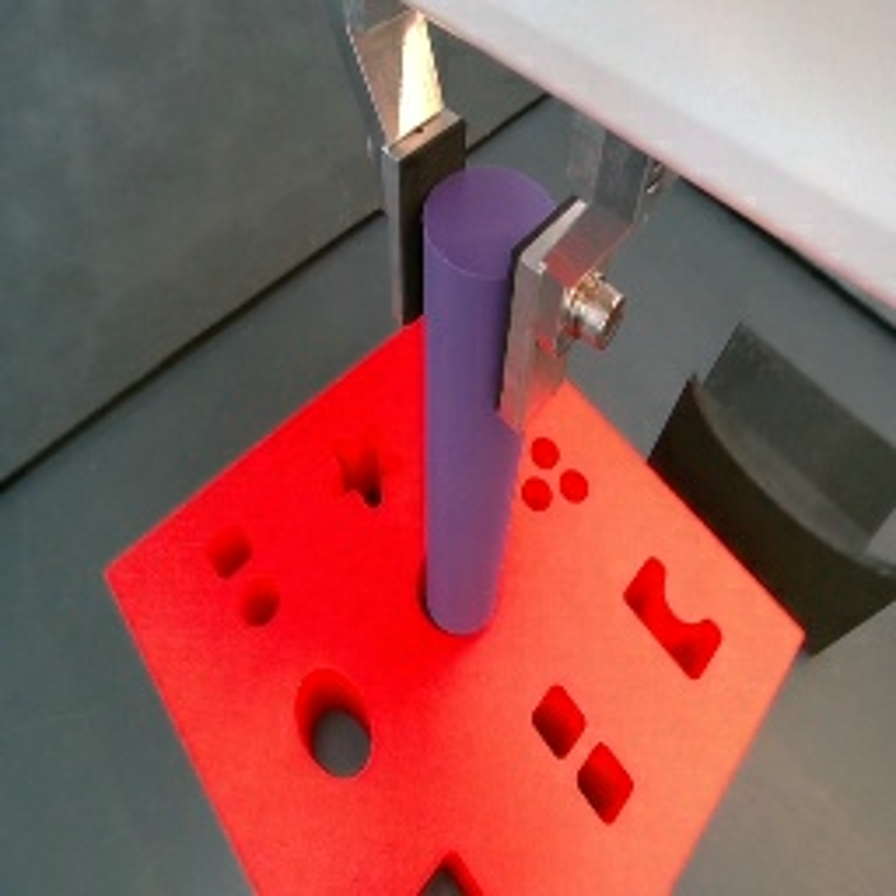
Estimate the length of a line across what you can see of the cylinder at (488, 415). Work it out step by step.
Physical size ≈ 14.3 cm
Endpoints: (488, 169), (488, 617)
Size in the image = 617 - 169 = 448 px
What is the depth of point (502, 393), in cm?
13.8
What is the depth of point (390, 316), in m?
0.39
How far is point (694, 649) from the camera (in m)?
0.27
